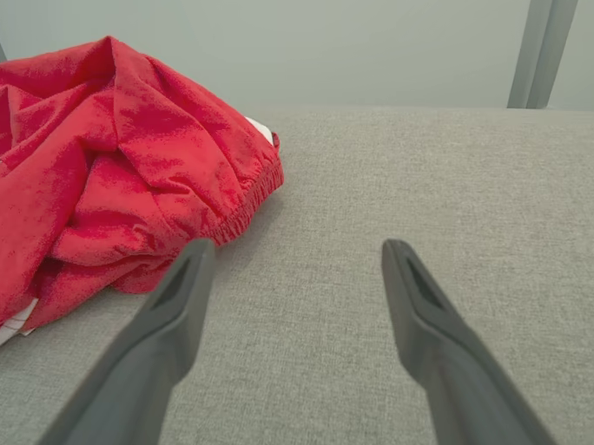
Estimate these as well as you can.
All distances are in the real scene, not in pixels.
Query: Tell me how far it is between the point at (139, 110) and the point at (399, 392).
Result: Straight line: 196 millimetres.
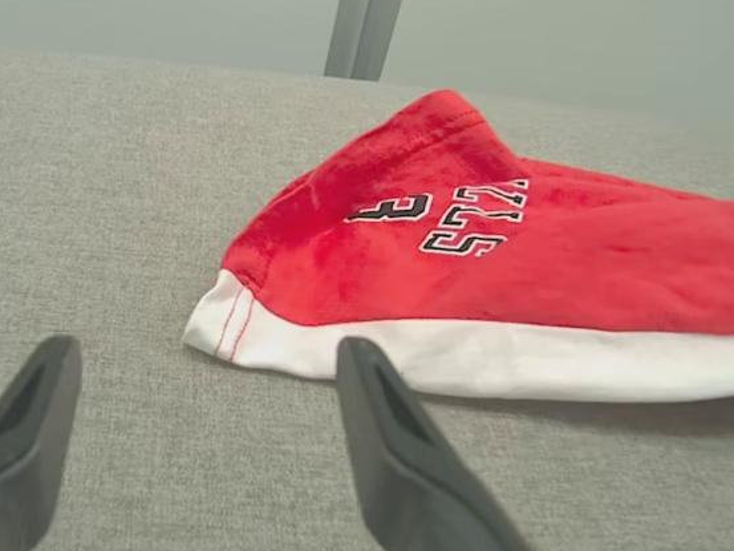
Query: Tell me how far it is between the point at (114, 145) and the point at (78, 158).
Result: Straight line: 21 millimetres.
